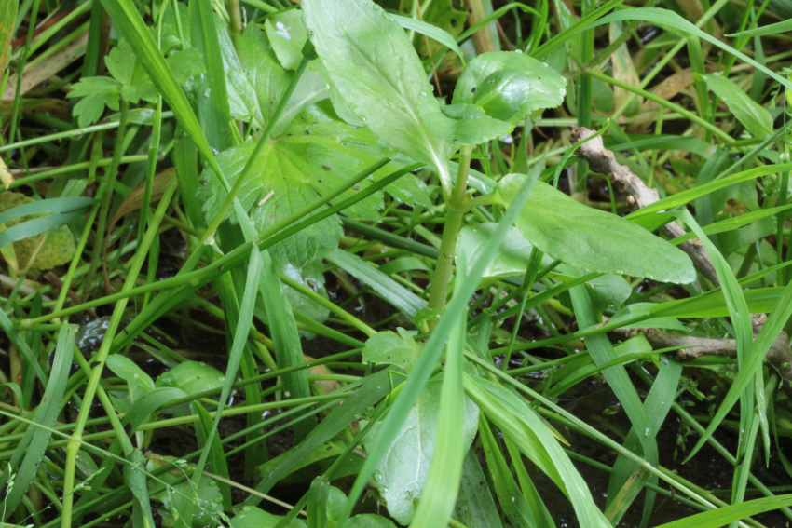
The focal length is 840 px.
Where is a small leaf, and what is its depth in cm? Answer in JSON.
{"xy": [593, 236], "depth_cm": 21.9}
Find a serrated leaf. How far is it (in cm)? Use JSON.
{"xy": [302, 177], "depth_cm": 28.4}
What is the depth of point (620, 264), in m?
0.214
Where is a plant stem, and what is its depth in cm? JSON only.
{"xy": [107, 202], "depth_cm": 30.8}
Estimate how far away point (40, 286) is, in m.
0.318
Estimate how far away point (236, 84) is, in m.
0.300
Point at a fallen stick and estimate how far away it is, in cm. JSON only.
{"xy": [636, 194], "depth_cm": 29.7}
